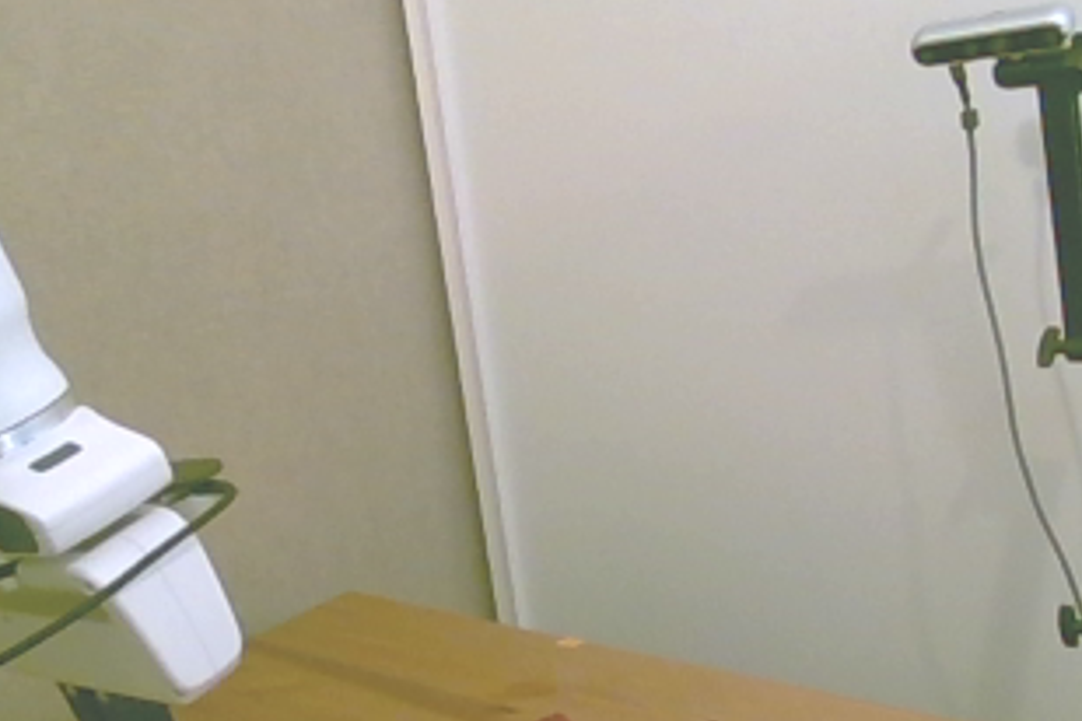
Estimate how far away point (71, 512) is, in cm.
54.4
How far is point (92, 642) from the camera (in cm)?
59.5
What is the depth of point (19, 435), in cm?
57.3
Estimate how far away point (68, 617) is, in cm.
59.9
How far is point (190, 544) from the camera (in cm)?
57.4
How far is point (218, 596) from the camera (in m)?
0.580
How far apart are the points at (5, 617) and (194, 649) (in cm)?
12.7
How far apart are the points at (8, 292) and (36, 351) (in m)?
0.029
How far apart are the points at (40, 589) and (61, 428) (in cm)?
7.5
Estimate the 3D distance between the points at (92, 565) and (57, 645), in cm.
9.1
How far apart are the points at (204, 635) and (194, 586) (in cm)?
2.1
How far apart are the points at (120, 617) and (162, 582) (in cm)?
2.5
